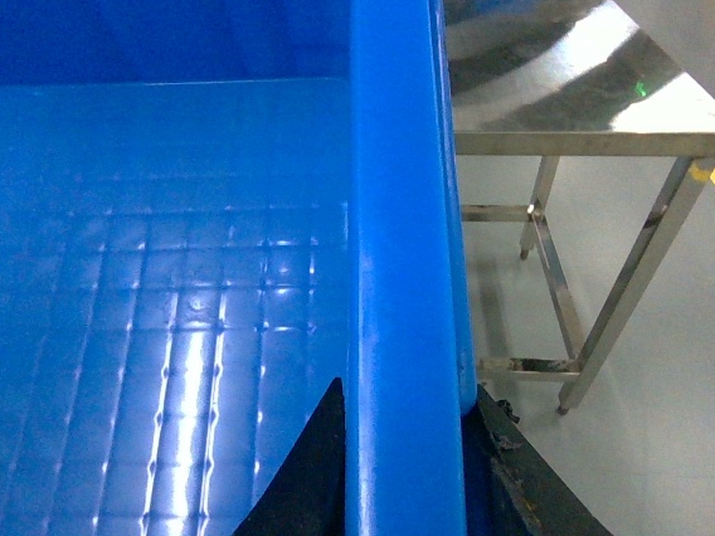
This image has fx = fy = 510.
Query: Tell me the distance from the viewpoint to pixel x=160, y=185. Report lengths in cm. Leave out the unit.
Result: 26.8
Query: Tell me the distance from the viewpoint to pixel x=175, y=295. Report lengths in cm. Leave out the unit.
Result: 24.4
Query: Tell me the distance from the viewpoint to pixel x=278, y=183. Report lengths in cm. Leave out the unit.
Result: 26.5
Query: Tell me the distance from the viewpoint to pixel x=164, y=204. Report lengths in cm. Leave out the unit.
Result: 26.4
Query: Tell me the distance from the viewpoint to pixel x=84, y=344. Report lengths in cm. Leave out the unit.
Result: 23.6
